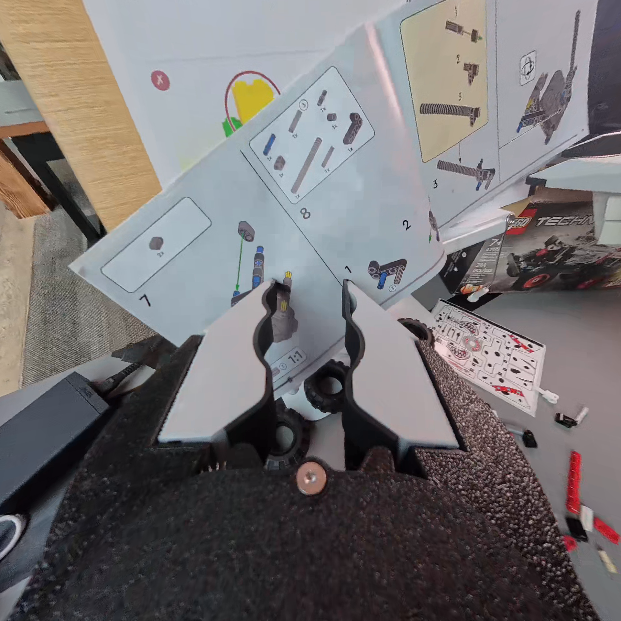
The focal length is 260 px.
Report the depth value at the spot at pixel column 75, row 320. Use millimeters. 1189 mm
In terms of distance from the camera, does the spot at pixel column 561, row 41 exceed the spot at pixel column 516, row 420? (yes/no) No
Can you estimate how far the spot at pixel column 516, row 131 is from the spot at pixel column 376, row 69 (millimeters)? 141 mm
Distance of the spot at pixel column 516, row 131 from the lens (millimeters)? 194 mm
